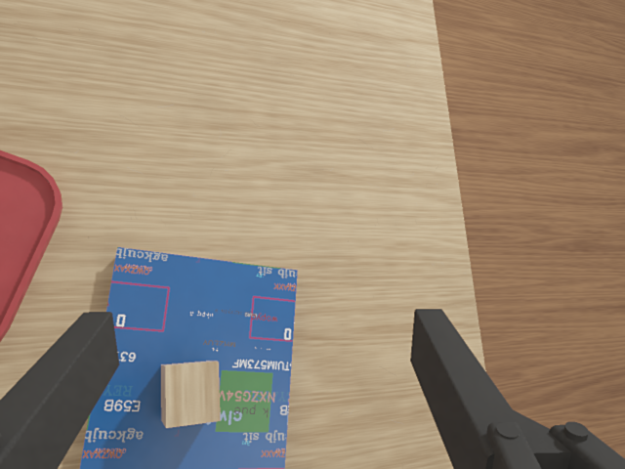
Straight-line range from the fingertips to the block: 22 cm.
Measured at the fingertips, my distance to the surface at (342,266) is 34 cm.
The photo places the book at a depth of 41 cm.
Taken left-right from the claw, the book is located 8 cm left.
